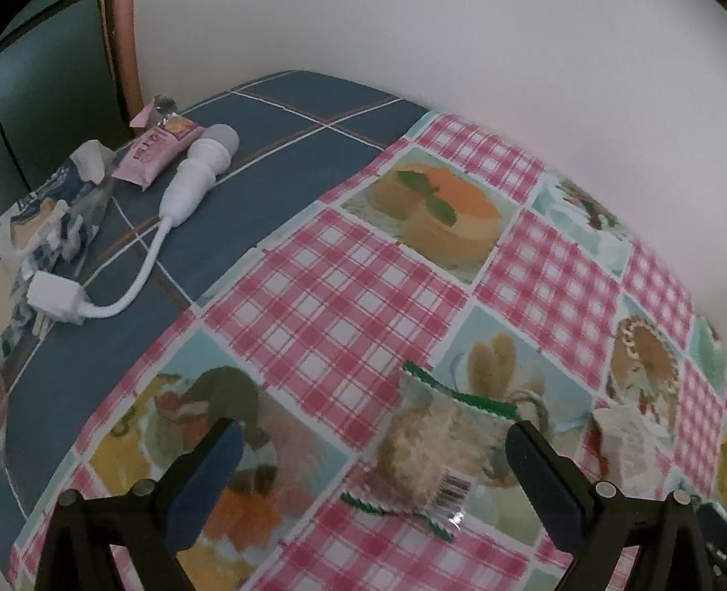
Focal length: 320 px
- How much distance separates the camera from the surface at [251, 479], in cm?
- 13.2 cm.
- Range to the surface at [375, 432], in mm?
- 154 mm.
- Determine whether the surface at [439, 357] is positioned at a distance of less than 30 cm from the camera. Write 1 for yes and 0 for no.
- 1
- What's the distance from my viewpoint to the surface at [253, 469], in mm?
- 135 mm.
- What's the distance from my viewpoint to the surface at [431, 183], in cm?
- 26.5 cm.
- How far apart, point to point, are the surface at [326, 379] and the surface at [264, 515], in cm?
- 8.1 cm.
